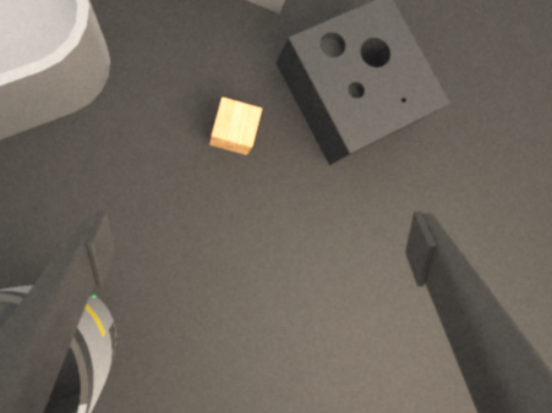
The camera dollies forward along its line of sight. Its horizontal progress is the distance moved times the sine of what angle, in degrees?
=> 12
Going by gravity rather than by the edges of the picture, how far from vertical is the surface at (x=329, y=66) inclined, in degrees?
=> 90
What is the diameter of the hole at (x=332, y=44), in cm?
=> 2
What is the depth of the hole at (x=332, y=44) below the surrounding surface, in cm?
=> 1
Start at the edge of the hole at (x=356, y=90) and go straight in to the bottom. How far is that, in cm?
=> 1
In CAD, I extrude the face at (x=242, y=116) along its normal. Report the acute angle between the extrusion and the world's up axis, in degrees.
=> 0
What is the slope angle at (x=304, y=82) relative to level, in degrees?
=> 89
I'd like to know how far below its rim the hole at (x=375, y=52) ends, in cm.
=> 3
